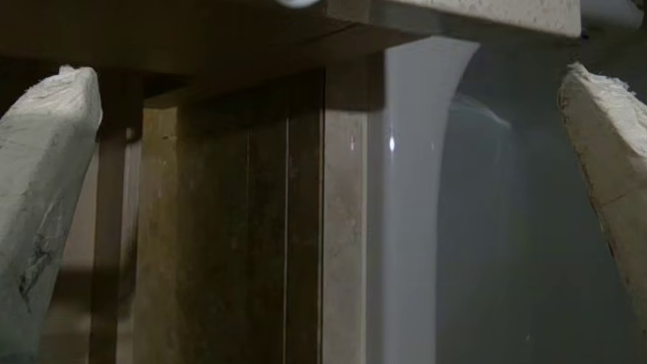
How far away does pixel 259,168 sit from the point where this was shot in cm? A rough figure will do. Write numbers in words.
Sixty-two centimetres.
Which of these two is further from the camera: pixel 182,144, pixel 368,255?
Pixel 182,144.
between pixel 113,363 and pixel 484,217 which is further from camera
Pixel 484,217.
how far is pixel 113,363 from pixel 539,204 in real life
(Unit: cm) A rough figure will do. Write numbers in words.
Eighty centimetres.
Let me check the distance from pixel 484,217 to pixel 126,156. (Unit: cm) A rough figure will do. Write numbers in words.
Seventy-one centimetres.
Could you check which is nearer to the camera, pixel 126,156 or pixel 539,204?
Pixel 126,156.
